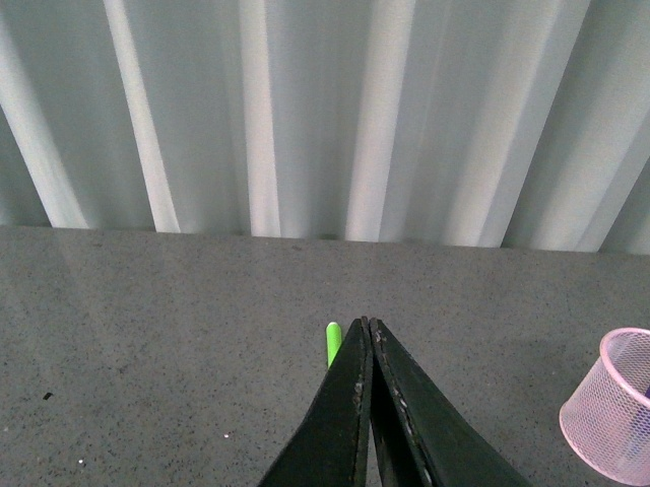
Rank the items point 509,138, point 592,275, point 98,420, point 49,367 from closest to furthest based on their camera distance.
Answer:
point 98,420, point 49,367, point 509,138, point 592,275

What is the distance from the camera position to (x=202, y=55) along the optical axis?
498 mm

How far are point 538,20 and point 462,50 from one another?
85 millimetres

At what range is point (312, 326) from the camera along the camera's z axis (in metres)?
0.47

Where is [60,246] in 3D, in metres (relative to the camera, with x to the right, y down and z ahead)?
(-0.382, -0.005, 0.581)

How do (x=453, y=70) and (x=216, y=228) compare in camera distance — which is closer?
(x=453, y=70)

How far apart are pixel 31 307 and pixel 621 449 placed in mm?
607

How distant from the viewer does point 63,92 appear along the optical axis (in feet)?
1.71

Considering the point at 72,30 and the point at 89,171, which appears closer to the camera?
the point at 72,30

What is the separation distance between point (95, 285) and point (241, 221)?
225 mm

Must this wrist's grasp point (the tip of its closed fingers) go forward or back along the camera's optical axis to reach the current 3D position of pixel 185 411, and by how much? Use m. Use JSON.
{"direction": "forward", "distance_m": 0.266}

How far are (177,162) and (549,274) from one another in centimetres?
55.2

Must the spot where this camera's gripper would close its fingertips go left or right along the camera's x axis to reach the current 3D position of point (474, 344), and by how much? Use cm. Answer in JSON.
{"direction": "right", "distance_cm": 16.1}

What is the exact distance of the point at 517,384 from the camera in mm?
414

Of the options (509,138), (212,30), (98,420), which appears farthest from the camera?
(509,138)

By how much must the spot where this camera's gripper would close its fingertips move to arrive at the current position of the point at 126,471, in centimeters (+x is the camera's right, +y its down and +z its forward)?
(-16.7, 15.6, 21.9)

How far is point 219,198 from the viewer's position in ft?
2.04

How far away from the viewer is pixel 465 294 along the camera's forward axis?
53.1 cm

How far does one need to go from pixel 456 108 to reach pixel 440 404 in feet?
1.79

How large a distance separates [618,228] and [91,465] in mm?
765

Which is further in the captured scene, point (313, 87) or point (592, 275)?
point (592, 275)

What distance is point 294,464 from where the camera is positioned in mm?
58

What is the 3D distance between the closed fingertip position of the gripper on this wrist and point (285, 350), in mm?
348

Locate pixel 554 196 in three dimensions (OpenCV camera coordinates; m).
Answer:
(0.343, -0.079, 0.601)

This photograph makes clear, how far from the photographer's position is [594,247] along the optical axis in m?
0.64

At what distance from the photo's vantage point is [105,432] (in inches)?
13.65

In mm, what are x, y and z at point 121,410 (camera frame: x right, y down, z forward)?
(-185, 147, 366)
